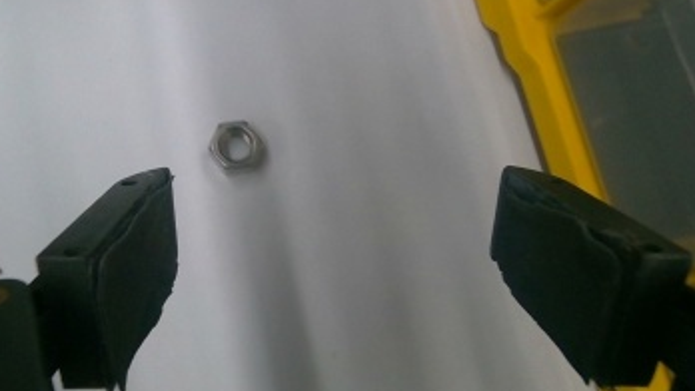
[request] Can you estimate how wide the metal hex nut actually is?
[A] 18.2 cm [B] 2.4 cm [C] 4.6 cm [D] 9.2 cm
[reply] B
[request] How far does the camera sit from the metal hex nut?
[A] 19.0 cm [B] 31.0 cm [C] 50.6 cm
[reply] A
